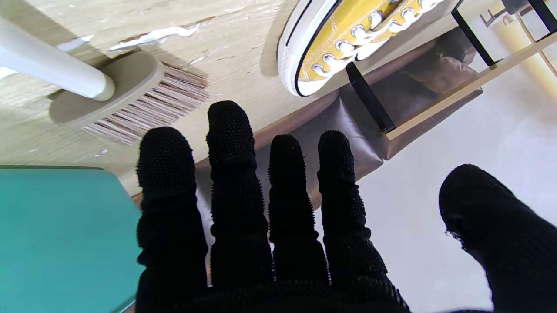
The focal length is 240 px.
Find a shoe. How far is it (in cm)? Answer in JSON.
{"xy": [337, 29], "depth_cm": 19.8}
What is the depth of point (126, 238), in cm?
24.1
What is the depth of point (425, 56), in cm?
68.6
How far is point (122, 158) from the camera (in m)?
0.28
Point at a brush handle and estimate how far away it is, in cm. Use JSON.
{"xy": [29, 55], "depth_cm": 10.2}
